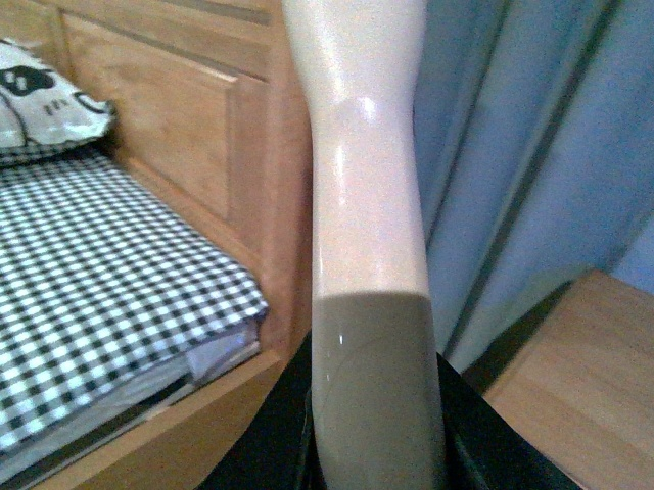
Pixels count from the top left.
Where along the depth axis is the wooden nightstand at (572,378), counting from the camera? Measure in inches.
Estimated at 21.1 in.
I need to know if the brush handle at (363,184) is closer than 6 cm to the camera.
no
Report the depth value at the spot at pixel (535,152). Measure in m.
0.662 m, roughly.
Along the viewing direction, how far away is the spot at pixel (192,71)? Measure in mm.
Depth: 529 mm.
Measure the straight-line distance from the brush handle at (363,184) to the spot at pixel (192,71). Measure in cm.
I get 52.9 cm.
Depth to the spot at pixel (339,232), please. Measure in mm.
It's 81 mm away.
